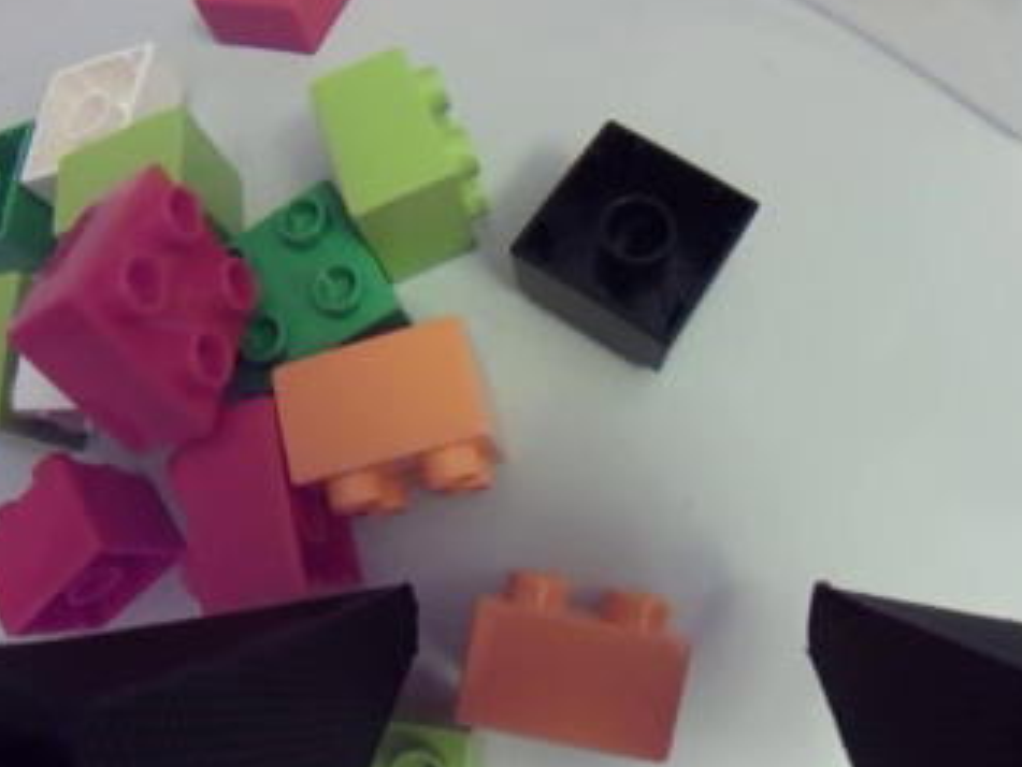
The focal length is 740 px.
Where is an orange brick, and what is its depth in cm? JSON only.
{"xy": [578, 668], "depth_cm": 9.9}
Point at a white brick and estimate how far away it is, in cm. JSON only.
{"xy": [104, 107], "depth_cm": 12.4}
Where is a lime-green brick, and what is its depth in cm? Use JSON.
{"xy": [398, 156], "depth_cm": 11.3}
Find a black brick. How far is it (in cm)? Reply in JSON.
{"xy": [630, 233], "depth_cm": 12.8}
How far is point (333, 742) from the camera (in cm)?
7.9
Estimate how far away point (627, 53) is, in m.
0.154
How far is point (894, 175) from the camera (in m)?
0.152
